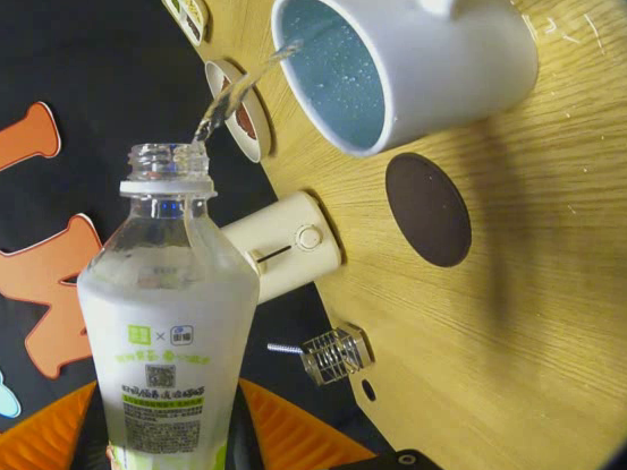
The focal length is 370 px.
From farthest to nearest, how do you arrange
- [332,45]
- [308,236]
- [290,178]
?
1. [290,178]
2. [308,236]
3. [332,45]

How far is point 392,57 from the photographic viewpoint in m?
0.077

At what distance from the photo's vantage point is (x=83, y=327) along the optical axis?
0.623 m

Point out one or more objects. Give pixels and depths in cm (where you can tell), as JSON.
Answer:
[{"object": "round dark brown coaster", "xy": [430, 211], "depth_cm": 24.1}, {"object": "clear plastic bottle", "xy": [167, 309]}, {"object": "white mug", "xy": [409, 56], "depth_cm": 7.8}, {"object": "wooden table", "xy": [569, 322]}]

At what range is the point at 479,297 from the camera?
0.225 meters

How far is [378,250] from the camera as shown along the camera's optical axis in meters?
0.368

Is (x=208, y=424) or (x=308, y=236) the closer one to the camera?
(x=208, y=424)

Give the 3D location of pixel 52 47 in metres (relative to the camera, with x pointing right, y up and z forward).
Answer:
(-0.542, 0.516, 0.590)

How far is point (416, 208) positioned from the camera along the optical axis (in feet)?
0.844

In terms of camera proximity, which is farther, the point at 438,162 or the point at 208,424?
the point at 438,162

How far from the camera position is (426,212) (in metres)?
0.246

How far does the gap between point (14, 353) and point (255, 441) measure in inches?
33.40

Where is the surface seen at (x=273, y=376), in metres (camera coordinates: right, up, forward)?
(-0.064, -0.344, 0.742)

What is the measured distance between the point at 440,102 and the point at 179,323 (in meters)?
0.097

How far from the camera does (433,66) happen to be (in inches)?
3.21

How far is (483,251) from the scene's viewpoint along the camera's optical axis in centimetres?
20.3

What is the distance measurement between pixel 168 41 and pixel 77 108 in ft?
0.857

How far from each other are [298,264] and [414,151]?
24.6 cm
